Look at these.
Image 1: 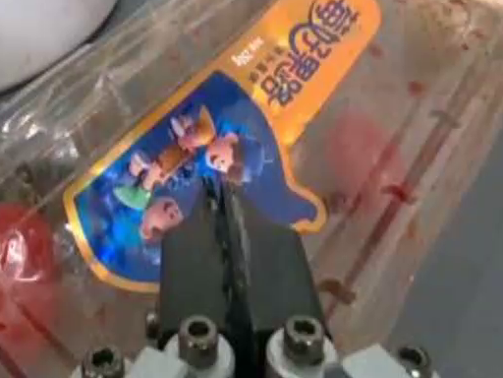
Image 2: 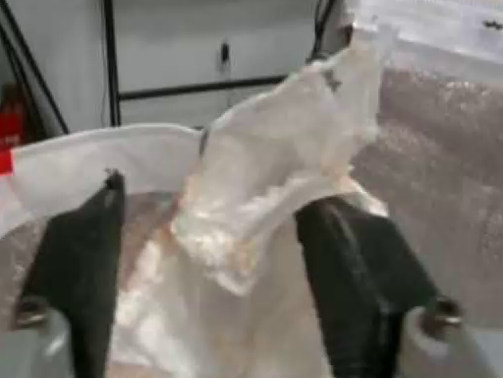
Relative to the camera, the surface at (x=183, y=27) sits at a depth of 2.782 m.
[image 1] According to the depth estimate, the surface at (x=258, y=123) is 0.151 m from the camera.
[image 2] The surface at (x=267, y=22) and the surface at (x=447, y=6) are 2.807 m apart.
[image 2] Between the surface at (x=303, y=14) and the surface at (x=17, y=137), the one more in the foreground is the surface at (x=17, y=137).
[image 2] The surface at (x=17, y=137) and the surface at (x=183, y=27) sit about 1.050 m from each other.
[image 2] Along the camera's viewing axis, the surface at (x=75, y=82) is 2.687 m out.
